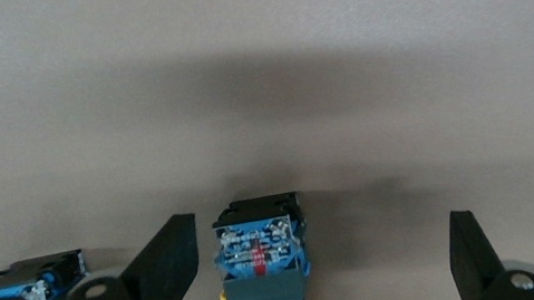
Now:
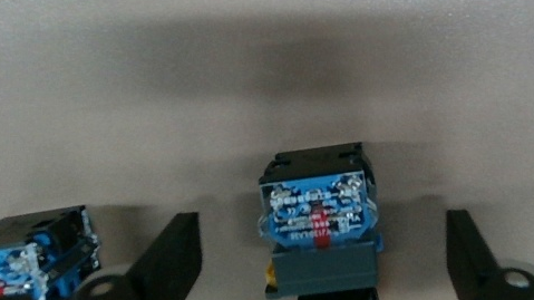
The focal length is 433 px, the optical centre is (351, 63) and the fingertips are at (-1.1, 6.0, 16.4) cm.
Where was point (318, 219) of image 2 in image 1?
[256, 253]
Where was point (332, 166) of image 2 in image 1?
[268, 212]
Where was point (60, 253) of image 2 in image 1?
[62, 288]
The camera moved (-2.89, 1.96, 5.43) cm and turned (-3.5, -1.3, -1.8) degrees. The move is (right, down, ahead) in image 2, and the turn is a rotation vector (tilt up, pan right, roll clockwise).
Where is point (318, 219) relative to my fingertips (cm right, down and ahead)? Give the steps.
Match in image 1: (256, 253)
Lens distortion: small
With the camera's turn undone = (256, 253) rotated by (3.5, 1.3, 1.8) degrees = (263, 219)
Disparity in x = 263 − 318 = -55 px
Pixels from centre = 263 − 351 = -88 px
Depth = (focal length × move right − pixels from centre × move ahead) / disparity = (433 × (-2.89) − (-88) × 5.43) / (-55) = (-1251.37 − (-477.84)) / (-55) = -773.53 / (-55) = 14.1 cm
Right of the camera = (x − centre x) × depth / focal length = (318 − 351) × 14.1 / 433 = -1.1 cm
Down from the camera = (y − centre y) × depth / focal length = (219 − 63) × 14.1 / 433 = 5.1 cm
From the fingertips = (right, down, depth) − fingertips = (-1.1, 5.1, 14.1) − (-1.1, 6.0, 16.4) = (0.0, -0.9, -2.3) cm
Is that point where the fingertips would close? maybe
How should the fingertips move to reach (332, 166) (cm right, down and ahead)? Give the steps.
Match in image 1: (268, 212)
Lens distortion: small
With the camera's turn undone = (268, 212) rotated by (3.5, 1.3, 1.8) degrees = (275, 180)
Disparity in x = 275 − 332 = -57 px
Pixels from centre = 275 − 351 = -76 px
Depth = (focal length × move right − pixels from centre × move ahead) / disparity = (433 × (-2.89) − (-76) × 5.43) / (-57) = (-1251.37 − (-412.68)) / (-57) = -838.69 / (-57) = 14.7 cm
Right of the camera = (x − centre x) × depth / focal length = (332 − 351) × 14.7 / 433 = -0.6 cm
Down from the camera = (y − centre y) × depth / focal length = (166 − 63) × 14.7 / 433 = 3.5 cm
From the fingertips = (right, down, depth) − fingertips = (-0.6, 3.5, 14.7) − (-1.1, 6.0, 16.4) = (0.5, -2.5, -1.7) cm
Is that point where the fingertips would close? no
